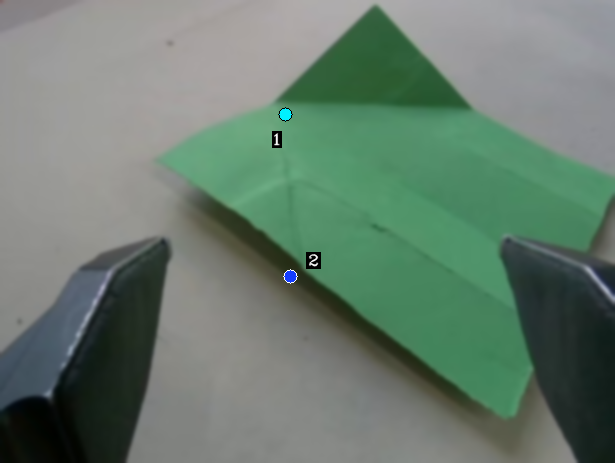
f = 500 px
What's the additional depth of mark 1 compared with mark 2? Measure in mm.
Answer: 51
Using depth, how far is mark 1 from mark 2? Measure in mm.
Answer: 82
